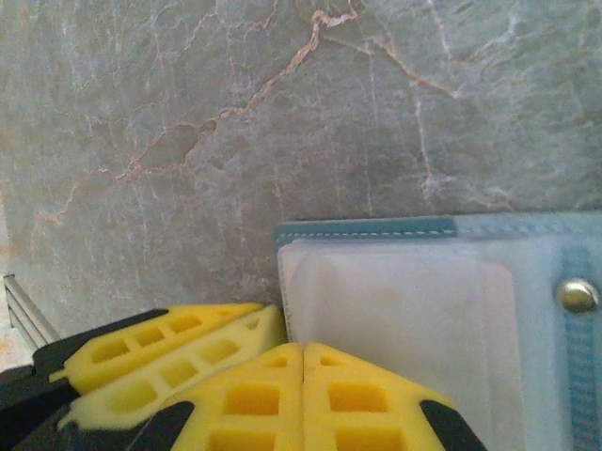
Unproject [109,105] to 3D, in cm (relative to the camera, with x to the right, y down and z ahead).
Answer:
(-10.3, -6.2, 19.2)

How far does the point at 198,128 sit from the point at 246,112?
0.098 ft

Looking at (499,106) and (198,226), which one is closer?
(499,106)

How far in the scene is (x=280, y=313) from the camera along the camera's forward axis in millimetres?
123

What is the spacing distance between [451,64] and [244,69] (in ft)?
0.23

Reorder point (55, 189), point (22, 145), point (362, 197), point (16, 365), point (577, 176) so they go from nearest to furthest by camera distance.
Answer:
point (577, 176) < point (362, 197) < point (55, 189) < point (22, 145) < point (16, 365)

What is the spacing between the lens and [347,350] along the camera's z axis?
0.326 ft

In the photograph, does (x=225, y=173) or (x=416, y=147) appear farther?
(x=225, y=173)

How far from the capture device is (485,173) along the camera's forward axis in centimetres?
7.8

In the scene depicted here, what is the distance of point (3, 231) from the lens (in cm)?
44.4

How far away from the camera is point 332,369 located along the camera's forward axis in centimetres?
7.5

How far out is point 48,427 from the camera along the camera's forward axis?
78 mm

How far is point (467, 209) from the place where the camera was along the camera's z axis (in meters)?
0.08

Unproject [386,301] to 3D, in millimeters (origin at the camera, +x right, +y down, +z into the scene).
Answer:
(20, 20, 91)

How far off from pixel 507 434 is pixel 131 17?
202mm

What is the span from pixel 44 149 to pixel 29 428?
0.26 metres

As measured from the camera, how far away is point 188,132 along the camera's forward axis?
0.487ft
